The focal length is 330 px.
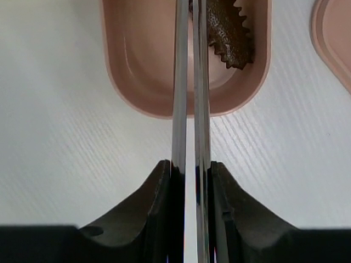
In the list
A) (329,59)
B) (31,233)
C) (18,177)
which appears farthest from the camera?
(18,177)

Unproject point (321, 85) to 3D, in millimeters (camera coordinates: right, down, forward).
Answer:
(115, -36, 252)

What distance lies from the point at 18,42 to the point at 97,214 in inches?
5.63

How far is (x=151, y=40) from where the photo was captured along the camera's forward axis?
9.23 inches

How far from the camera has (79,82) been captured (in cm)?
24.5

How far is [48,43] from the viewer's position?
9.32 inches

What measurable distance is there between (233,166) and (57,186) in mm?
140

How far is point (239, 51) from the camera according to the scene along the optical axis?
0.729 feet

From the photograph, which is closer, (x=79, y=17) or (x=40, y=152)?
(x=79, y=17)

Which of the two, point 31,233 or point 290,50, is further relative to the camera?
point 290,50

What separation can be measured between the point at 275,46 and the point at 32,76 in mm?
179

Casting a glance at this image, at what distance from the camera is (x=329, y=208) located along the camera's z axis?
0.28m

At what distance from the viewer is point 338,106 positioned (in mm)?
257

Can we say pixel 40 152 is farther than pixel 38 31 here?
Yes

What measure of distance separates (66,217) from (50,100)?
9.6cm

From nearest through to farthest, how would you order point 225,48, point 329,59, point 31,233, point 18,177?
1. point 31,233
2. point 225,48
3. point 329,59
4. point 18,177

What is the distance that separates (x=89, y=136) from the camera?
0.26m

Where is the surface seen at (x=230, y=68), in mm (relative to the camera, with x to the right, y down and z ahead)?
(40, -45, 238)

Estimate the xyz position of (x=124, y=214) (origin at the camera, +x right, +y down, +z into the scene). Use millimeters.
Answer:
(-13, 22, 88)

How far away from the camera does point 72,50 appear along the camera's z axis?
0.24 meters

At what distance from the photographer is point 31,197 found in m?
0.27

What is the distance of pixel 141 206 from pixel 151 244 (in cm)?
2.3

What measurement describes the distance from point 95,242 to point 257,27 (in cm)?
20.6
